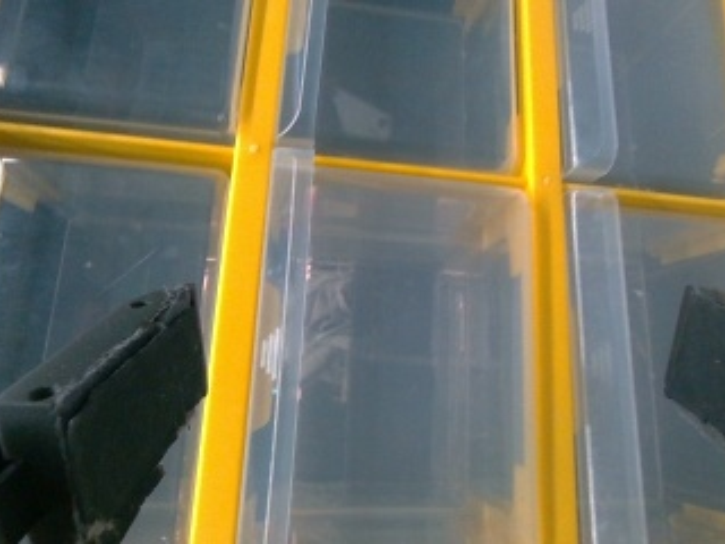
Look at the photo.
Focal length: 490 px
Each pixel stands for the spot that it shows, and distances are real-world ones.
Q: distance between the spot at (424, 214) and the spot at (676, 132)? 10.7 centimetres
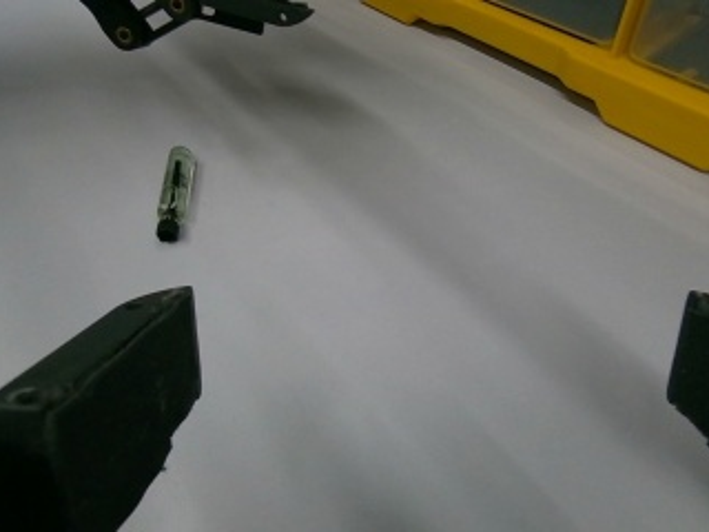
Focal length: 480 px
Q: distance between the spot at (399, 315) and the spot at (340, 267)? 3.1 centimetres
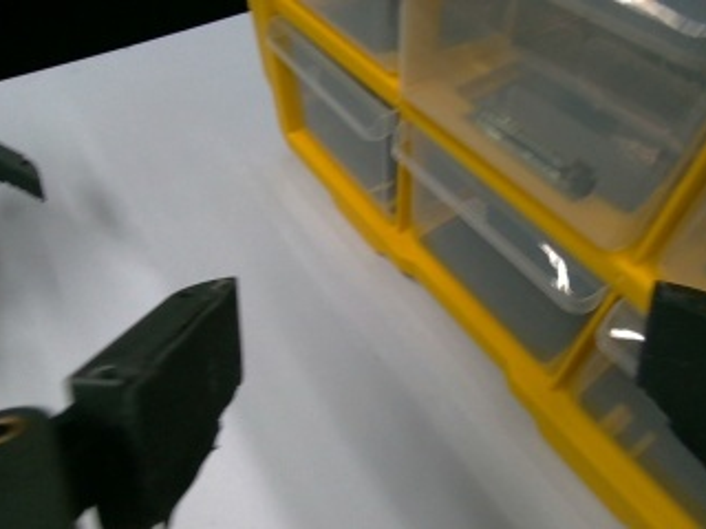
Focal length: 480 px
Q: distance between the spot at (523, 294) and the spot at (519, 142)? 7.3 centimetres
